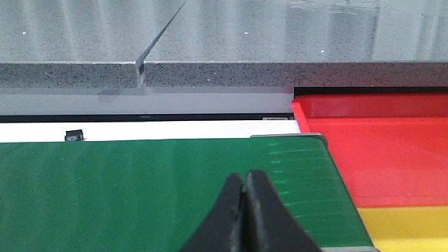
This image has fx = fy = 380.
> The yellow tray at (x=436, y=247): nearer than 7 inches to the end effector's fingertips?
nope
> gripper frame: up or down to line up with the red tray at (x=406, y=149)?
It's down.
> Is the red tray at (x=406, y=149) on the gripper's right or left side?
Going by the photo, right.
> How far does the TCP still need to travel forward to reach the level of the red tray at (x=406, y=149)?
Around 13.4 inches forward.
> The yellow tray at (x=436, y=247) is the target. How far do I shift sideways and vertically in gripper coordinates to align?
Move 6.6 inches right and 6.9 inches down.
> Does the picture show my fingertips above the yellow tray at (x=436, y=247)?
Yep.
